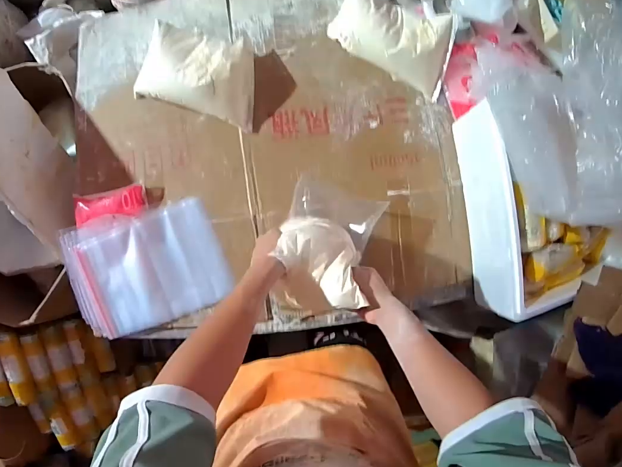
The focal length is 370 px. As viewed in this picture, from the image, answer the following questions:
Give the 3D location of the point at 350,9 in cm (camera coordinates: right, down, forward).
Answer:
(10.7, -52.7, 75.3)

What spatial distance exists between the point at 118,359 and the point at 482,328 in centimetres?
116.7

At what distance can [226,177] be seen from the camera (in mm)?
804

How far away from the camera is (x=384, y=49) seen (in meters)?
0.755

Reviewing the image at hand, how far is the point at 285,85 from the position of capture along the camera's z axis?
0.811m

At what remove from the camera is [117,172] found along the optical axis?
79.2cm

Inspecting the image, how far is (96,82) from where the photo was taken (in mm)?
780

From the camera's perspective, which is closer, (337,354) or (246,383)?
(246,383)

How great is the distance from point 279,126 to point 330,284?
423mm

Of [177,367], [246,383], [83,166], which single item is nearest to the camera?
[177,367]

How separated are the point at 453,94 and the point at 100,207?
889 mm

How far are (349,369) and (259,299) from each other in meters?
0.269

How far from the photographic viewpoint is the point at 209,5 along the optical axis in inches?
30.82

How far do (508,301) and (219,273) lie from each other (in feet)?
2.035

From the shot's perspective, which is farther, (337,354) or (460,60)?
(460,60)

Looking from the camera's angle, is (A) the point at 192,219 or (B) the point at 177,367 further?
(A) the point at 192,219

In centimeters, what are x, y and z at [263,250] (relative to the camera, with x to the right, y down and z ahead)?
(-7.4, 2.7, 57.5)

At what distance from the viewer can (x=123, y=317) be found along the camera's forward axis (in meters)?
0.772

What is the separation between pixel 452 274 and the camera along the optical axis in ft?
2.689

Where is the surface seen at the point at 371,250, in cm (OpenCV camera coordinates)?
(13.6, 3.9, 81.7)

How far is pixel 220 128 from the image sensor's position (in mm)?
796

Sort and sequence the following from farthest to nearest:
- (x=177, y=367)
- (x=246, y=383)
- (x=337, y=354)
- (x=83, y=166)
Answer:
(x=83, y=166) → (x=337, y=354) → (x=246, y=383) → (x=177, y=367)

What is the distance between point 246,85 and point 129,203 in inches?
15.02
